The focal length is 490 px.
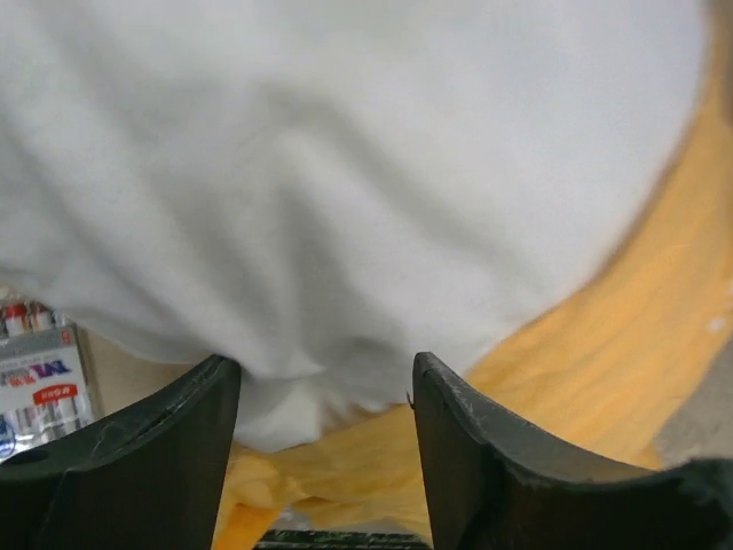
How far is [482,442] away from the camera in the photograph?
0.080 meters

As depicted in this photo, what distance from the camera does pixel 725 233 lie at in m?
0.246

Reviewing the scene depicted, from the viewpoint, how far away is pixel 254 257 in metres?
0.135

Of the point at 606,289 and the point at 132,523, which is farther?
the point at 606,289

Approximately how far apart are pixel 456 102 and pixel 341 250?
5.5 centimetres

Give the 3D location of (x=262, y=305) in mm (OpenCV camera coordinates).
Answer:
(-30, 9, 142)

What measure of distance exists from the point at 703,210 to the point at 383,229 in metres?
0.171

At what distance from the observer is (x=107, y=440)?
0.078 m

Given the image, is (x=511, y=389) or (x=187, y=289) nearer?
(x=187, y=289)

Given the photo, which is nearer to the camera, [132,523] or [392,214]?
[132,523]

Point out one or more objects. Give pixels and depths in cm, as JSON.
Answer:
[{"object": "orange pillowcase", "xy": [637, 309], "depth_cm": 21.3}, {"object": "pillow", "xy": [293, 173], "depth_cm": 12.9}]

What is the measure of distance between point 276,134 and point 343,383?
0.292ft

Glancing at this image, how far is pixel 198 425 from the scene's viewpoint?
103mm

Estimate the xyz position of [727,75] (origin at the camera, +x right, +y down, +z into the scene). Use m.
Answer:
(0.418, -0.231, 0.580)

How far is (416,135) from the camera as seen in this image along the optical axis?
0.452 feet

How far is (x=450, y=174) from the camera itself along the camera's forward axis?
0.473ft

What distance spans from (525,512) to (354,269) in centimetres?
9.1

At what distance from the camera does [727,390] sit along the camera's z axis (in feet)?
2.032
